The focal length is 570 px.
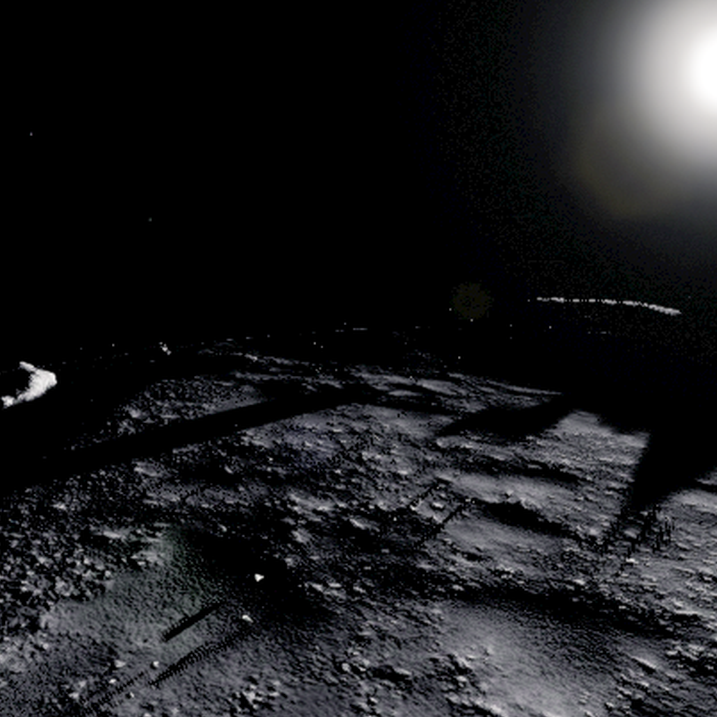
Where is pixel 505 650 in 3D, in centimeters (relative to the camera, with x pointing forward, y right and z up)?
(246, 66, -130)

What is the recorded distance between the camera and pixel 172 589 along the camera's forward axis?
2.94 meters

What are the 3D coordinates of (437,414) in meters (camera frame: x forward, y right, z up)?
(6.74, 0.97, -0.70)

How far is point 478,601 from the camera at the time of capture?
2.87 metres

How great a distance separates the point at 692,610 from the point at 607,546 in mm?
788

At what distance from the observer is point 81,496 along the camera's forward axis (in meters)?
4.06

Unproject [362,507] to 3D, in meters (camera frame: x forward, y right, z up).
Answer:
(4.05, 0.05, -1.07)

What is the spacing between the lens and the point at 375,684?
87.9 inches

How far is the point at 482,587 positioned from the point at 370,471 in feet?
6.03

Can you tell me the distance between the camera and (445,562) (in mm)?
3303

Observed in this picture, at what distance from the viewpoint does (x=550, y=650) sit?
2467 millimetres

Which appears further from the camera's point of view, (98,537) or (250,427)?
(250,427)

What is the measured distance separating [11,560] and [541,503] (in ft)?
11.2

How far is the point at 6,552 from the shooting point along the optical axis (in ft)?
10.9

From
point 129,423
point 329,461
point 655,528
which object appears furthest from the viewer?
point 129,423

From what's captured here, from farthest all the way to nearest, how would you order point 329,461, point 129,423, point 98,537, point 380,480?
point 129,423
point 329,461
point 380,480
point 98,537

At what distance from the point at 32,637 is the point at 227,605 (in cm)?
79

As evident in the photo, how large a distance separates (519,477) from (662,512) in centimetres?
113

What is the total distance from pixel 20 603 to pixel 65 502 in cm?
126

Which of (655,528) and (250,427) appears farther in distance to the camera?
(250,427)

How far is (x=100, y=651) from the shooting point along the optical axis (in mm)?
2421

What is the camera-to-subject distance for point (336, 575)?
10.2ft

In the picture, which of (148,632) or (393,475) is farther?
(393,475)
